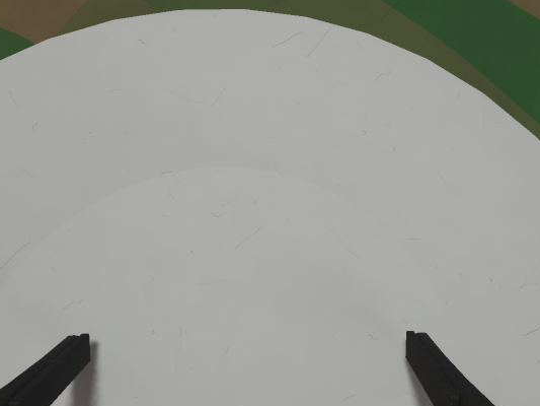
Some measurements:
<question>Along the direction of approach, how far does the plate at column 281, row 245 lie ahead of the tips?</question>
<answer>20 mm</answer>
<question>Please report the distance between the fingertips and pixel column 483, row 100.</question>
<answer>113 mm</answer>
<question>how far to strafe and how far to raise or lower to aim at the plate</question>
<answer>9 mm right, then 26 mm up</answer>
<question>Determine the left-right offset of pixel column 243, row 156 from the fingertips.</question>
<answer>4 mm left</answer>
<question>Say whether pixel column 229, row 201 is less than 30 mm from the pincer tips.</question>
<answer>No</answer>
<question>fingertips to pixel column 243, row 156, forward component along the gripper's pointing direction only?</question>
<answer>34 mm</answer>
